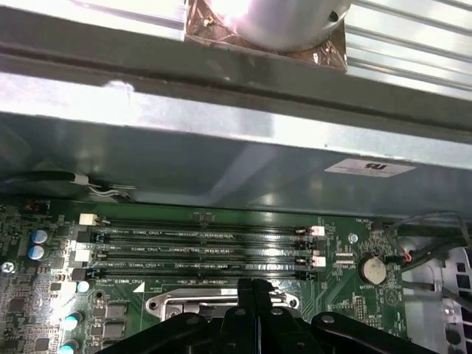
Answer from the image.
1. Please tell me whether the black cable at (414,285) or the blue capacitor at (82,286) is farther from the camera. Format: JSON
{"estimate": "black cable"}
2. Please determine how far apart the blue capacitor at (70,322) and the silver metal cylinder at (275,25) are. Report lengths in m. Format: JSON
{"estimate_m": 0.256}
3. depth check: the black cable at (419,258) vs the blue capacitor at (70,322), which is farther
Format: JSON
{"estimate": "black cable"}
